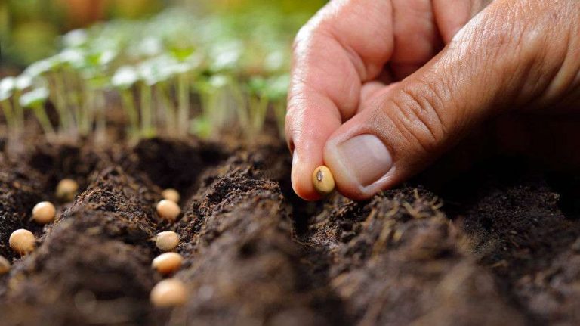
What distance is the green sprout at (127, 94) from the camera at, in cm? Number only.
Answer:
40.2
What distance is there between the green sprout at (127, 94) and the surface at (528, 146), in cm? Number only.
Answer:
20.7
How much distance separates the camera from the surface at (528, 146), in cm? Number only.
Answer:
32.6
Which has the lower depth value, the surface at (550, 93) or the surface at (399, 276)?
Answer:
surface at (399, 276)
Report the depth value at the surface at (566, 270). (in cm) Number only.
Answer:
22.0
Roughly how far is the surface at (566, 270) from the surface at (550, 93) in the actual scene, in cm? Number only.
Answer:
8.3
